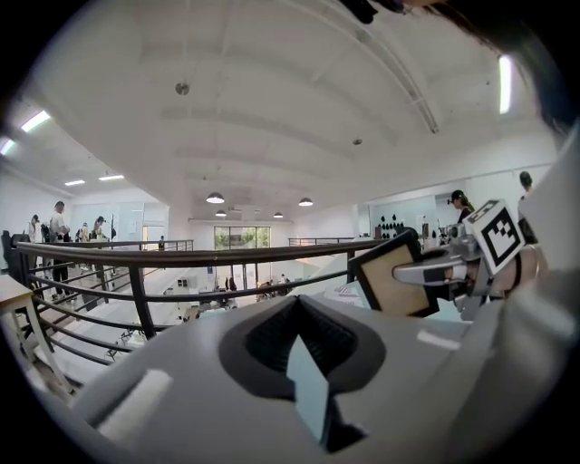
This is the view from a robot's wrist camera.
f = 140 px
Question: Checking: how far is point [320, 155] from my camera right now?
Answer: 3.94 m

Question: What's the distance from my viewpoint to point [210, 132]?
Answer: 2.64 m

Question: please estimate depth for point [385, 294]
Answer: 0.19 m

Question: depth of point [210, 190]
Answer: 5.00 m

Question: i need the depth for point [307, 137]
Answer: 3.20 m

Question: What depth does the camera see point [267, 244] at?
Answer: 7.07 m

